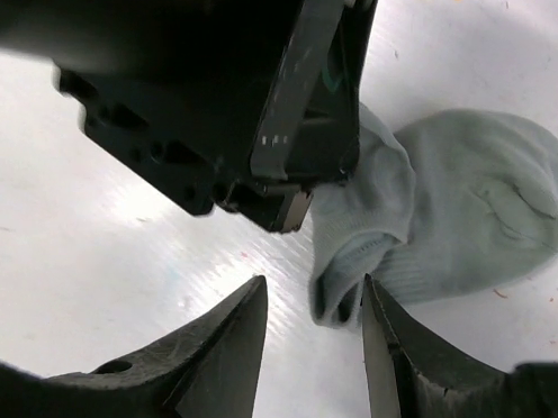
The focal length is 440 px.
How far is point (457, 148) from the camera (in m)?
0.182
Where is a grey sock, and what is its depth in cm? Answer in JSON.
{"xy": [458, 202], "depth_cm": 18.2}
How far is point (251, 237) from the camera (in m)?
0.205
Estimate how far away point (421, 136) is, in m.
0.186
